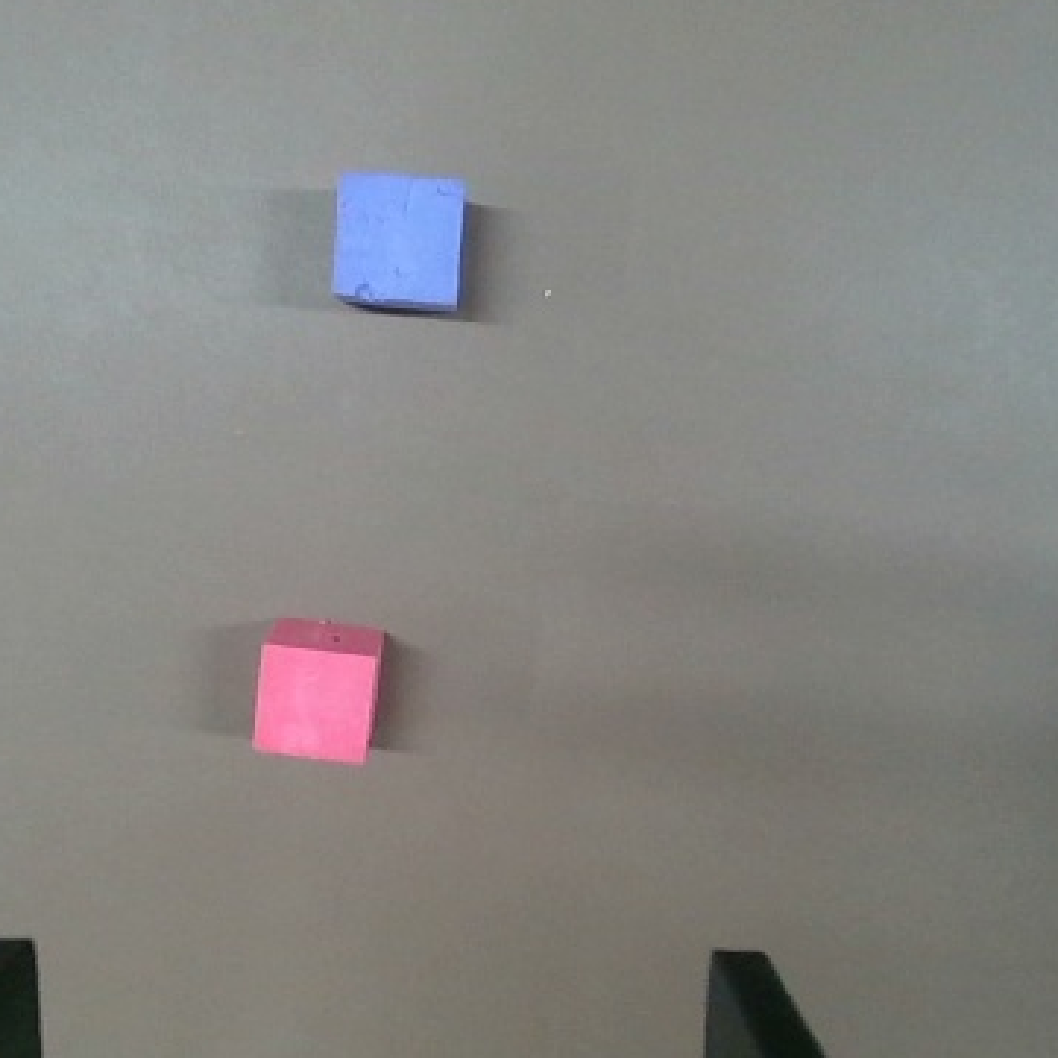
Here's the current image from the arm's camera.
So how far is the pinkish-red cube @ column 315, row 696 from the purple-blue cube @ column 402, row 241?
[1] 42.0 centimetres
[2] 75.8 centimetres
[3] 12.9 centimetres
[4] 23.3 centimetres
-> [4] 23.3 centimetres
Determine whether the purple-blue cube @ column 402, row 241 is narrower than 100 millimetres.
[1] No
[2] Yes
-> [2] Yes
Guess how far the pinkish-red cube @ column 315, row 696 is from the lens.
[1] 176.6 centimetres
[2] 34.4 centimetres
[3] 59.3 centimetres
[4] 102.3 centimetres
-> [3] 59.3 centimetres
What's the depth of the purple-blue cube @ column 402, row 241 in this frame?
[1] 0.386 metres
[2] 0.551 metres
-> [2] 0.551 metres
